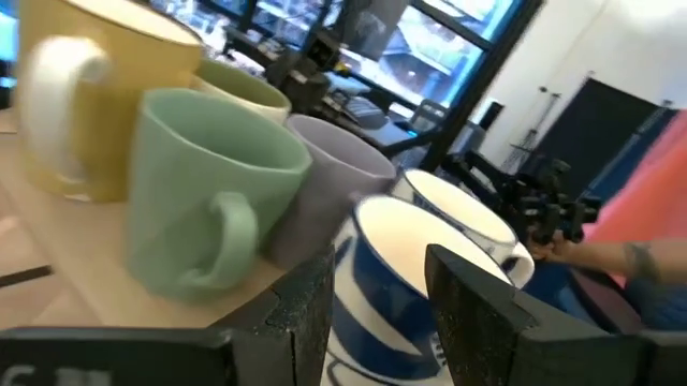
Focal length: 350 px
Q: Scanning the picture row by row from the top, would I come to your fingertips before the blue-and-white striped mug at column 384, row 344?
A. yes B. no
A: A
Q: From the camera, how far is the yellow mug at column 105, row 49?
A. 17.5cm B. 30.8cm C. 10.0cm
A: A
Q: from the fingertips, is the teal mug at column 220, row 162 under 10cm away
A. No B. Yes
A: B
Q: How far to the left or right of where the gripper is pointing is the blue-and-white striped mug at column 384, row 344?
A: right 0.4cm
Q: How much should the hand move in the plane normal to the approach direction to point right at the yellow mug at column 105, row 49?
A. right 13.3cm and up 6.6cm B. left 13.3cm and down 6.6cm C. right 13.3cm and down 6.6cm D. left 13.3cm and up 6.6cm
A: D
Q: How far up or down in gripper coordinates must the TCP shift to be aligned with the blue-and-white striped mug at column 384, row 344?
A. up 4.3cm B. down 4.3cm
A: B
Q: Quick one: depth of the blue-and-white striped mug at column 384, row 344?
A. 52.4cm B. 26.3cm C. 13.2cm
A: C
